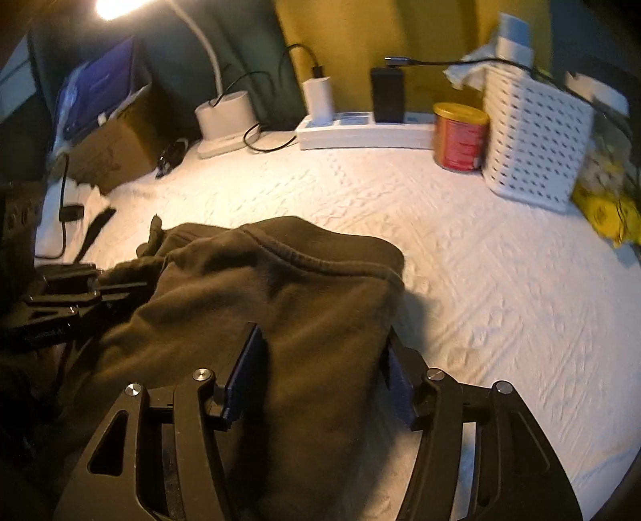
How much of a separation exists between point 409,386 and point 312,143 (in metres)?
0.28

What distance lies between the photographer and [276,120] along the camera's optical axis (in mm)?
345

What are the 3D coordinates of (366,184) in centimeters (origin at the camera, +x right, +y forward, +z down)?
(4.4, 21.3, -7.0)

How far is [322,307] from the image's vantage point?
0.11 metres

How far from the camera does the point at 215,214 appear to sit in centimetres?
22.0

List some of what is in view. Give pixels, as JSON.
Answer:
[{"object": "yellow packet", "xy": [605, 217]}, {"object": "cardboard box", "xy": [116, 148]}]

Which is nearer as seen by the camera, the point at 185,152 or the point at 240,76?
the point at 240,76

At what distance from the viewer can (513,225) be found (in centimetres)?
15.3

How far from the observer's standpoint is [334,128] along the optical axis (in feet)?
0.84

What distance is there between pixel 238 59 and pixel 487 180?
36.2 cm

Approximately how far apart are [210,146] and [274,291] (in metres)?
0.32

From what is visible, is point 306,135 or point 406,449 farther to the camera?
point 306,135

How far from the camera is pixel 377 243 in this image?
12.2cm

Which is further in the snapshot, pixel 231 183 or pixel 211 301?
pixel 231 183

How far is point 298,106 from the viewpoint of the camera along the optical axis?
0.32 m

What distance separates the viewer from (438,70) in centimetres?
19.4

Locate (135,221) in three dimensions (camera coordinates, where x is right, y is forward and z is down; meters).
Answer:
(-0.234, 0.252, -0.052)

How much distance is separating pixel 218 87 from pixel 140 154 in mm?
174
